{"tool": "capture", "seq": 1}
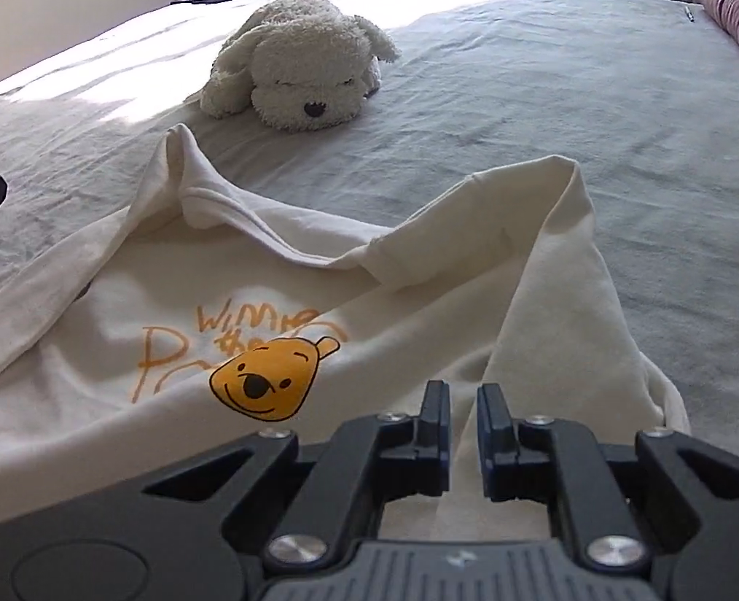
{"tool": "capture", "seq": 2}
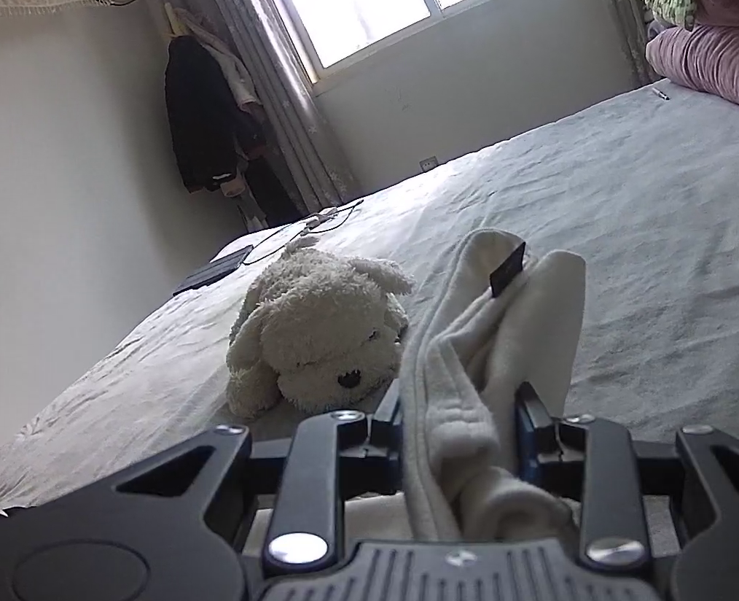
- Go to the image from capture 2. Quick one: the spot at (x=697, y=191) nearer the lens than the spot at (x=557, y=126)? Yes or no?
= yes
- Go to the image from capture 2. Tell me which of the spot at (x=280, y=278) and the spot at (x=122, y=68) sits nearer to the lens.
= spot at (x=280, y=278)
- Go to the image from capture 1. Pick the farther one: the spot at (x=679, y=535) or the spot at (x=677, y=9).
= spot at (x=677, y=9)
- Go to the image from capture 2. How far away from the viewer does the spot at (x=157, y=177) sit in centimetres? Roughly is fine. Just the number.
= 240
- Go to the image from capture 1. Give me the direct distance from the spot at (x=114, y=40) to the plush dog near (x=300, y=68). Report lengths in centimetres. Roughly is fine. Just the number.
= 92
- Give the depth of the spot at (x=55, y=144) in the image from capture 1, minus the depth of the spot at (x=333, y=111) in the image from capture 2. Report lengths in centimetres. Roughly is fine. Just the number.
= -200
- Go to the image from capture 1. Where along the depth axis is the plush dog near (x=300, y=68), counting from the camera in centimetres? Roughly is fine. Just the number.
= 49
